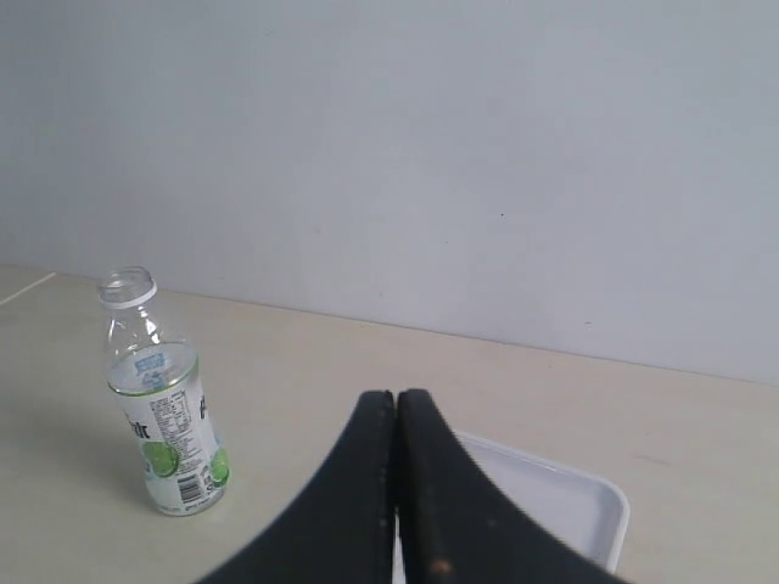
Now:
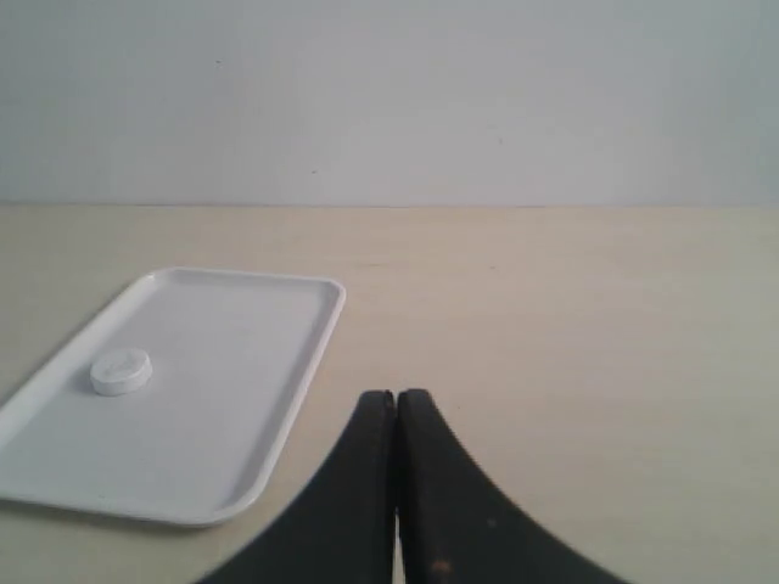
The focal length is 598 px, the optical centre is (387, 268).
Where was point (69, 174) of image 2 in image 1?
[358, 295]
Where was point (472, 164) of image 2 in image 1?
out of view
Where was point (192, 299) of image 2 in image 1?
hidden
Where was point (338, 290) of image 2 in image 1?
[621, 503]
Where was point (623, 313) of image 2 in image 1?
out of view
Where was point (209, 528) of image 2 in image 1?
out of view
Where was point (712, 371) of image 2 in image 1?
out of view
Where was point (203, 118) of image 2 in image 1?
[484, 263]
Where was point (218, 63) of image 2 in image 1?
[506, 218]
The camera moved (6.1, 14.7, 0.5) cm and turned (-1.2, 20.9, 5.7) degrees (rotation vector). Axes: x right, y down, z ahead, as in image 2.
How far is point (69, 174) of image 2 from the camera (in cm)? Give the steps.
Same point in image 1: (358, 295)
Lens distortion: small
Corrected for the turn = (358, 295) rotated by (1.2, -20.9, -5.7) degrees = (128, 299)
Parallax in y = 299 − 174 = 125 px
Pixels from centre = 299 − 268 = 31 px
Depth = (focal length × move down − pixels from centre × move ahead) / parallax = (598 × 14.7 − 31 × 0.5) / 125 = (8790.6 − 15.5) / 125 = 8775.1 / 125 = 70.2 cm
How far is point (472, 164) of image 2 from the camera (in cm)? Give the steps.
Same point in image 1: out of view, so can't triangulate
Depth by eye ≈ 67.0 cm
